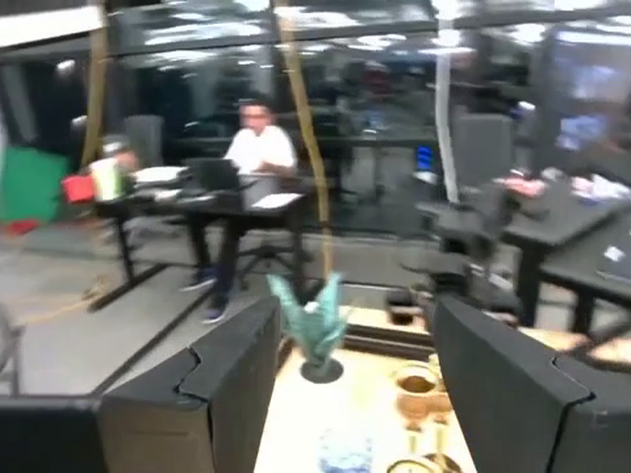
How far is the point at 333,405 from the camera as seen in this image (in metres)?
0.74

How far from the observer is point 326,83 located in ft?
12.40

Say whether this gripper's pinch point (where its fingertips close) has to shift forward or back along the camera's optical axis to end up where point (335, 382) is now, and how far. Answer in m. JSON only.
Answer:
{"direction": "forward", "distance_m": 0.617}

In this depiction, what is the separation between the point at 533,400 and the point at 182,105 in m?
4.18

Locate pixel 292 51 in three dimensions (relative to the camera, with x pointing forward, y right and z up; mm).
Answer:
(3703, -200, 1605)

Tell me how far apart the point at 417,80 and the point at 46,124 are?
11.900ft

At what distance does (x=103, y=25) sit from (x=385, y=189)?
2826mm

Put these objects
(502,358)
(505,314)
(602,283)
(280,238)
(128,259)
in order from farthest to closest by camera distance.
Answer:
(280,238) → (128,259) → (602,283) → (505,314) → (502,358)

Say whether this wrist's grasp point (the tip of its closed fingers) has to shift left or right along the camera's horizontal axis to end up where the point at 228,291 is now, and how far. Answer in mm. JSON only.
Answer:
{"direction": "left", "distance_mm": 586}

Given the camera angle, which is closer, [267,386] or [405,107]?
[267,386]

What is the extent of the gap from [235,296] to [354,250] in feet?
3.87

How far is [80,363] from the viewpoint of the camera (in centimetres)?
233.9

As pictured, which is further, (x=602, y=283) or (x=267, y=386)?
(x=602, y=283)

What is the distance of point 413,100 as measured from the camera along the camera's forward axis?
12.021 feet

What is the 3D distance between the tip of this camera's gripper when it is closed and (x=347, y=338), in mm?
883

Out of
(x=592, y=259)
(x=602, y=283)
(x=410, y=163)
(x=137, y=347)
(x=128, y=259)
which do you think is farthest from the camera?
(x=410, y=163)

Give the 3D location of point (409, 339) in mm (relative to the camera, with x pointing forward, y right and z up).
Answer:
(952, 211, -232)

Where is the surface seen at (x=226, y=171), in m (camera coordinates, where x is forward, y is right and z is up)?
(2.532, -0.527, 0.386)

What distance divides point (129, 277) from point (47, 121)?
2.21m

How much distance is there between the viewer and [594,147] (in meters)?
1.35

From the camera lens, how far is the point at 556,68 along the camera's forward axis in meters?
1.08

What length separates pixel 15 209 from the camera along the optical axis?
4.42 metres

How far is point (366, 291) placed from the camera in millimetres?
2999

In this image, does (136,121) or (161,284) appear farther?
(136,121)

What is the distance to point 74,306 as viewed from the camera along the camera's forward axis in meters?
2.92

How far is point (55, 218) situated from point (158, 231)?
1.24 metres

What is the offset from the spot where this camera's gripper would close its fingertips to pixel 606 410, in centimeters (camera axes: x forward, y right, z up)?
(-5.5, 2.7, -0.2)
